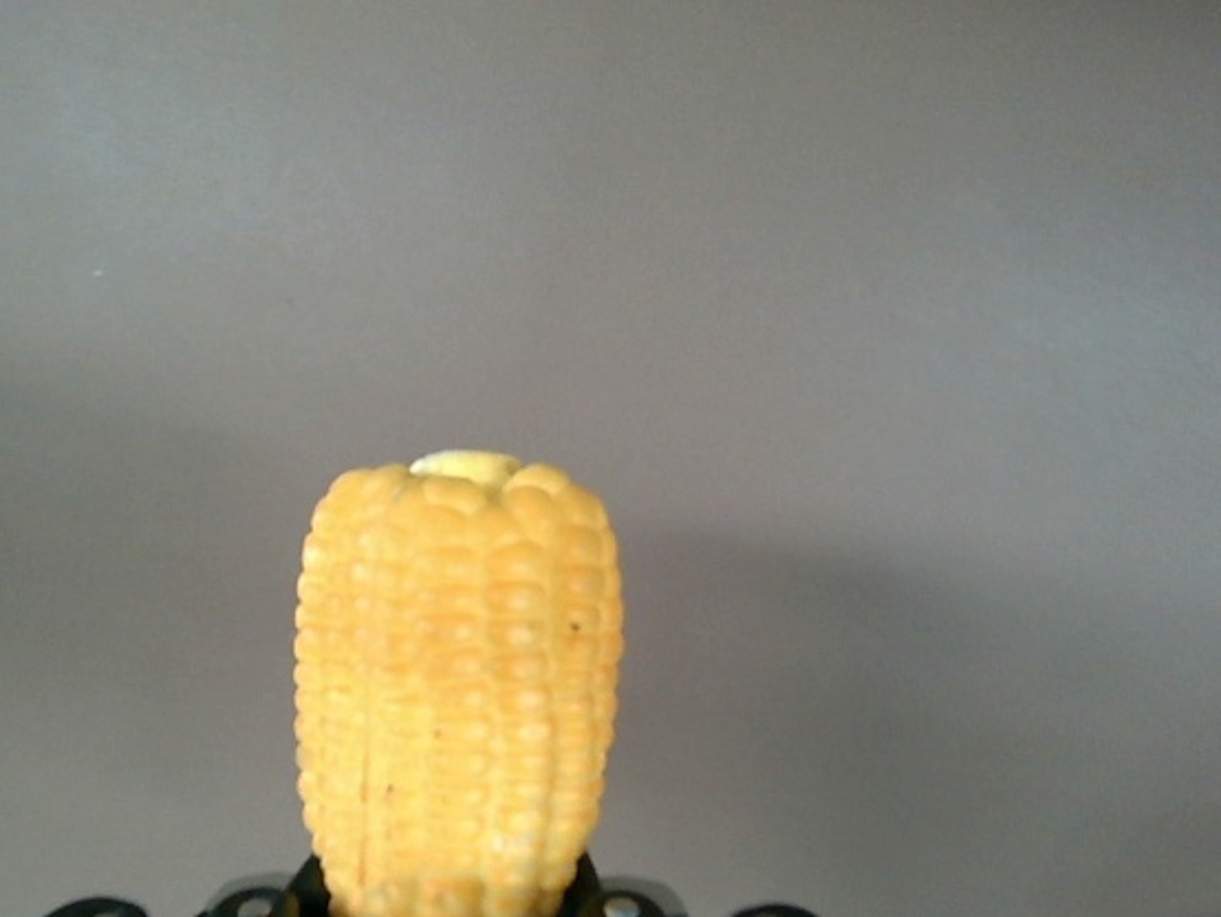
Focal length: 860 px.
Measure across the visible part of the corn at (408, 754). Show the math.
Real span: about 4.5 cm
Edge pixels: (298, 754), (604, 754)
Span in pixels = 604 - 298 = 306 px
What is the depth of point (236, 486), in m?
0.371
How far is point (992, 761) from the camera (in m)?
0.385
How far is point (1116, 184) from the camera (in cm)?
33.0
